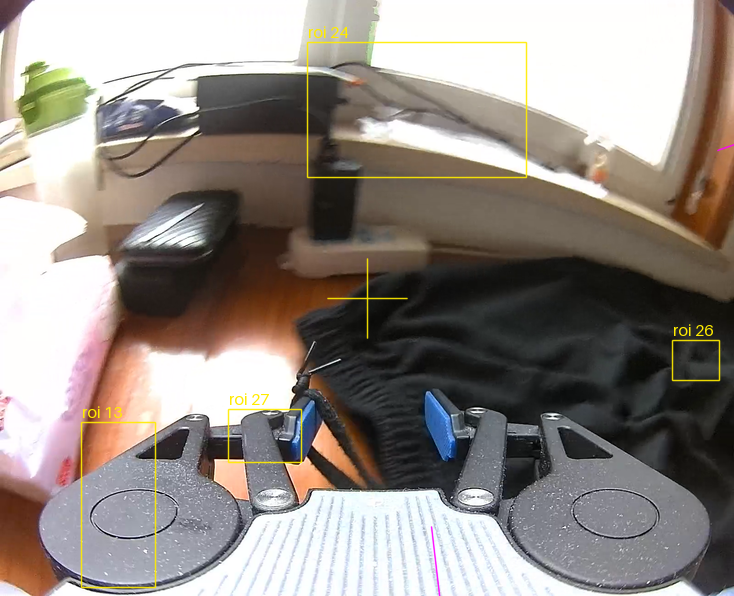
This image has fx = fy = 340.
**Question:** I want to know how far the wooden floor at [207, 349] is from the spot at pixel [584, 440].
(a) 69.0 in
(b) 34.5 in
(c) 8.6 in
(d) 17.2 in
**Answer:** c

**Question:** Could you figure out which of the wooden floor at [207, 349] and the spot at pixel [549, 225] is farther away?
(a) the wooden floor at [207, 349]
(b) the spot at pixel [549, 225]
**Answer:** b

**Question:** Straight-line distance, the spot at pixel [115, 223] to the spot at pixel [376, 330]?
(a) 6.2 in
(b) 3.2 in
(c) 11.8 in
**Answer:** c

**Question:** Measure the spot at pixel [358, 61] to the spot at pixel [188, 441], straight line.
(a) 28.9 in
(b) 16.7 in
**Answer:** b

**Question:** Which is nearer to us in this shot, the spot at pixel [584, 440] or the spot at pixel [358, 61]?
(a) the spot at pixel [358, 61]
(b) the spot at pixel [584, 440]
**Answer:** b

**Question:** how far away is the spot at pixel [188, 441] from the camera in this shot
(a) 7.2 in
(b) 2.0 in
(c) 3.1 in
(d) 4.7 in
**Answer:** c

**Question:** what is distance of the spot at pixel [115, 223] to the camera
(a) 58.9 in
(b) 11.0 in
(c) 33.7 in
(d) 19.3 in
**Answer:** b

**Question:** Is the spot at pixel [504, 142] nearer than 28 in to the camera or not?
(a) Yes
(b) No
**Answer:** a

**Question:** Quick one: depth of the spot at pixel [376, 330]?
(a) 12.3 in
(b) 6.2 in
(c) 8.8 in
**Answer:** c

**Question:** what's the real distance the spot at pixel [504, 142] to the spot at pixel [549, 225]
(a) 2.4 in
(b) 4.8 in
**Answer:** b

